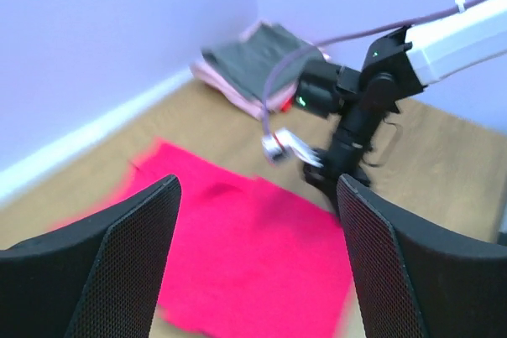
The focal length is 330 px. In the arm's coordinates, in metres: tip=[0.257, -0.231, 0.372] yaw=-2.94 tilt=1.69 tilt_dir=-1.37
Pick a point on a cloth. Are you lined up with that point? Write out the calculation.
Cloth: at (258, 267)
Where the gripper would land if lowered straight down: below the picture
Gap right in the picture ≈ -0.006 m
Gap up in the picture ≈ 0.124 m
Picture right, in the arm's axes = (cos(yaw), sin(yaw)) = (cos(-2.94), sin(-2.94)) = (-0.980, -0.200)
Picture up, in the arm's axes = (-sin(yaw), cos(yaw)) = (0.200, -0.980)
Move = gap right · picture right + gap up · picture up = -0.006 · (-0.980, -0.200) + 0.124 · (0.200, -0.980) = (0.031, -0.120) m
Target = tip + move = (0.257, -0.231) + (0.031, -0.120) = (0.288, -0.351) m
Distance to move = √(0.031² + (-0.120)²) = 0.124 m
Lined up (within 0.02 m)? 0.124 ≥ 0.02, so no
